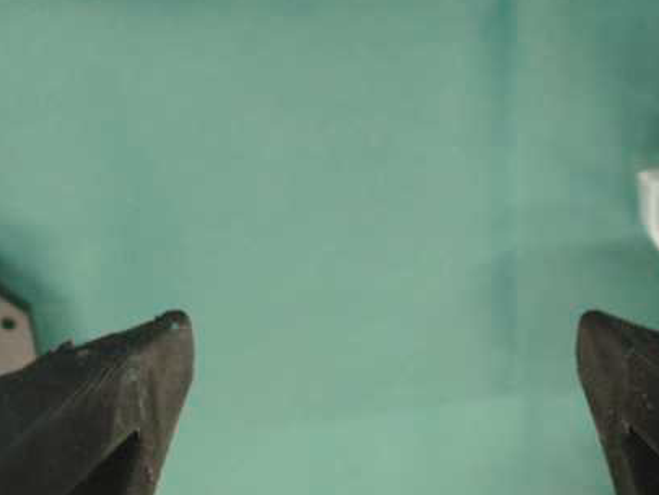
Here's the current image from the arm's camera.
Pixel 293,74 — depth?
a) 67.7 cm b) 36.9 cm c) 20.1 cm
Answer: b
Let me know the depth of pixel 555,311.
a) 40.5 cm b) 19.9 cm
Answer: a
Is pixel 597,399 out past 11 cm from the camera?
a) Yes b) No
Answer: a
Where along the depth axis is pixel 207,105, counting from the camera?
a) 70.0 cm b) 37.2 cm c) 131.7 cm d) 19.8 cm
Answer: b
